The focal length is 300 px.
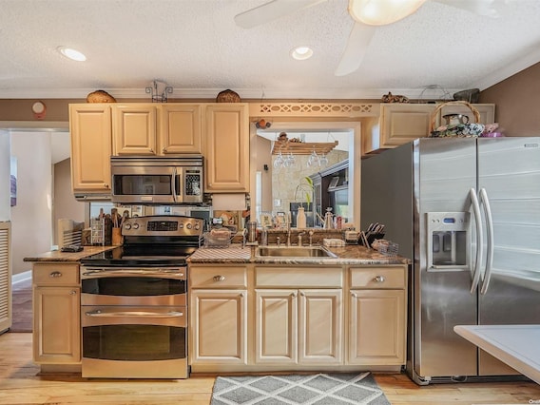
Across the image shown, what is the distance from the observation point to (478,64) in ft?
8.24

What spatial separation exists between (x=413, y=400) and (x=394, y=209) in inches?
52.6

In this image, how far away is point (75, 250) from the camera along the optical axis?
240cm

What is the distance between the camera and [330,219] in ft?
9.84

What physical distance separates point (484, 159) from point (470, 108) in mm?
710

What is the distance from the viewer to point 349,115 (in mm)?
2846

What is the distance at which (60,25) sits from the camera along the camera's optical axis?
186 centimetres

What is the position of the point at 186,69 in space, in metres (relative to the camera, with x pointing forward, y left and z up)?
(2.50, 0.71, 1.13)

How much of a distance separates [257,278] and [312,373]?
33.2 inches

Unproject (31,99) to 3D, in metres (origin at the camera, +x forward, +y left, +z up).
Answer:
(2.89, 2.39, 1.04)

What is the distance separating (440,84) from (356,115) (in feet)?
2.81

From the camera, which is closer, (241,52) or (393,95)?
(241,52)

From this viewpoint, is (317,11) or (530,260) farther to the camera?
(530,260)

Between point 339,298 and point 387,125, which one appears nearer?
point 339,298

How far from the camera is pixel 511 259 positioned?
2147mm

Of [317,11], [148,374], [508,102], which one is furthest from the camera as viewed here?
[508,102]

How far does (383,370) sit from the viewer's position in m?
2.30

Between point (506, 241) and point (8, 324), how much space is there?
4431 millimetres

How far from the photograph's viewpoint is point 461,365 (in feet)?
7.14

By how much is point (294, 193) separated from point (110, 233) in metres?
2.12

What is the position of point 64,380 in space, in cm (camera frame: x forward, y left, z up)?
(213, 151, -131)

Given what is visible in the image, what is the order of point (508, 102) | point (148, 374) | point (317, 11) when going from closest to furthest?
point (317, 11), point (148, 374), point (508, 102)

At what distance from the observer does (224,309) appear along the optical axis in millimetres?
2195
